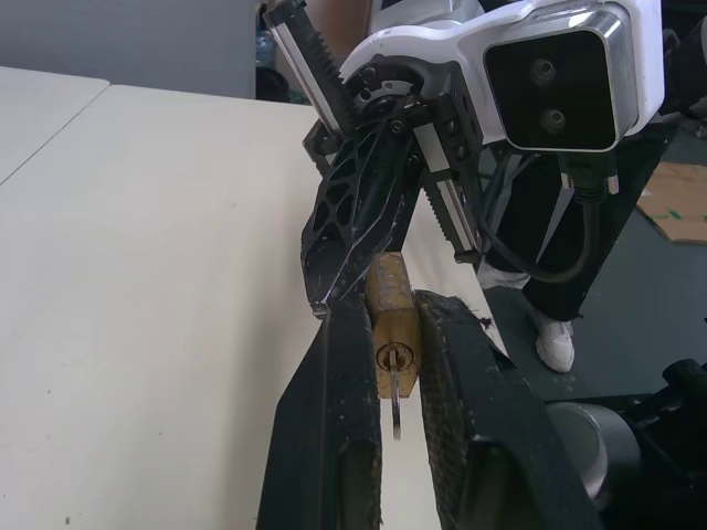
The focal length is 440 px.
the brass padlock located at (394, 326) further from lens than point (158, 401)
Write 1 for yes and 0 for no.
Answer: 0
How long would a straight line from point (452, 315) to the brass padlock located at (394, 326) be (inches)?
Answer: approx 0.5 inches
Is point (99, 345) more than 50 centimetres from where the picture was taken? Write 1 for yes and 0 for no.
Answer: 0
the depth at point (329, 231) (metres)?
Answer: Roughly 0.131 metres.
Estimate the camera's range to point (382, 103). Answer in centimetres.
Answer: It's 15.2 centimetres away.
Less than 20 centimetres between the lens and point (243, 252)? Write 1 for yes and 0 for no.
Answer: 0
